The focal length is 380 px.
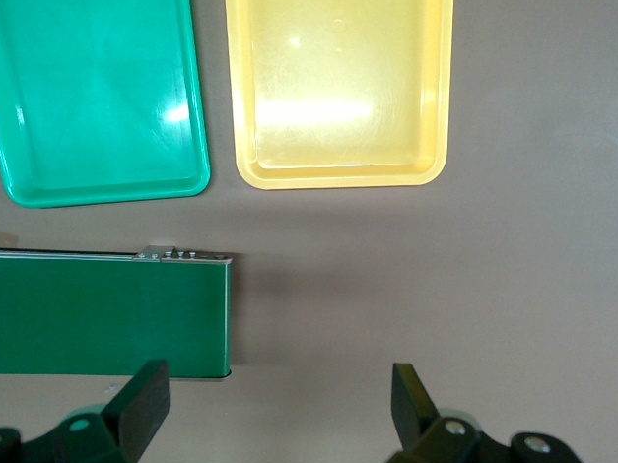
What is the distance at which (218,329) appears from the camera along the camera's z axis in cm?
47.3

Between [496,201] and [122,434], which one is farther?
[496,201]

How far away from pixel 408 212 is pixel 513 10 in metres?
0.283

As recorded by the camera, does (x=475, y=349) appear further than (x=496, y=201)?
Yes

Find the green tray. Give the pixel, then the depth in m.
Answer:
[90,93], 0.471 m

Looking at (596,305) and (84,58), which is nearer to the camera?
(84,58)

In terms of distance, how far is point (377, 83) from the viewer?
19.07 inches

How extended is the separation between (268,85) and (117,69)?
18.6 cm

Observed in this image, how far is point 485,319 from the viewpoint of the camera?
55.8 centimetres

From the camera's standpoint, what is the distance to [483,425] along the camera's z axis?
0.593m

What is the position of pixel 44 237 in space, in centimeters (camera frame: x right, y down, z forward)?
(-35.2, 0.9, 50.4)

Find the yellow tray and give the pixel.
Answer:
[341,93]

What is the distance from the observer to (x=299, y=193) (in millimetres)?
508

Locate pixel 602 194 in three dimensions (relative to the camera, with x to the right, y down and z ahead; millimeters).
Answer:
(411, -52, 529)

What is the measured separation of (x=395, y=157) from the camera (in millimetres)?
504

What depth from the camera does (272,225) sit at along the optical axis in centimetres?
51.4

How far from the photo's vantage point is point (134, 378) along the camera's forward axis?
0.430 feet

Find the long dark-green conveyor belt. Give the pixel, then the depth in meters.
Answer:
(108, 310), 0.456 meters

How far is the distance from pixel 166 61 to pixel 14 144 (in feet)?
0.703

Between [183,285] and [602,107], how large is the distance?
591 mm
